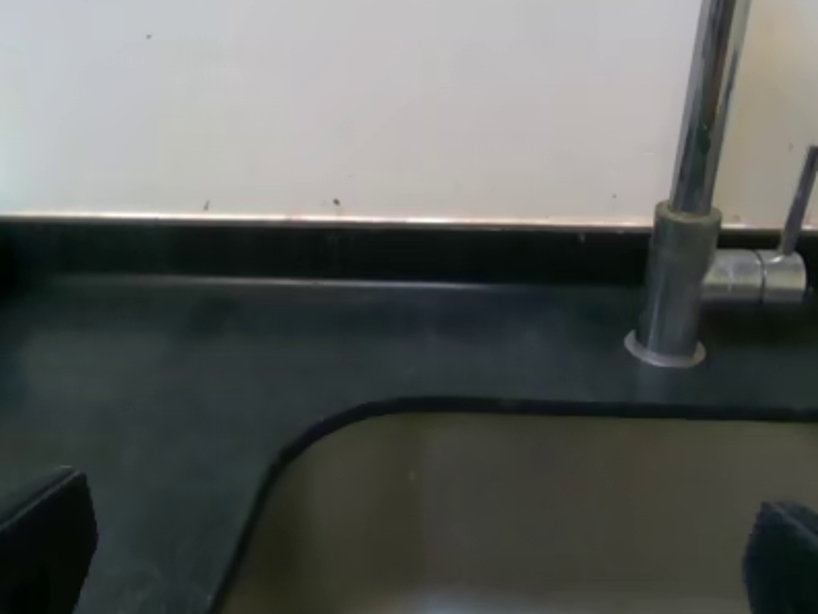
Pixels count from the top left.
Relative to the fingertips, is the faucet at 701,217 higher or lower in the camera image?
Higher.

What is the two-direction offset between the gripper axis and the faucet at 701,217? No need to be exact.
Right: 16 centimetres; down: 7 centimetres.

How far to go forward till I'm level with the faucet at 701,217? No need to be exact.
Around 29 centimetres.

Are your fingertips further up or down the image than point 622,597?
Up.

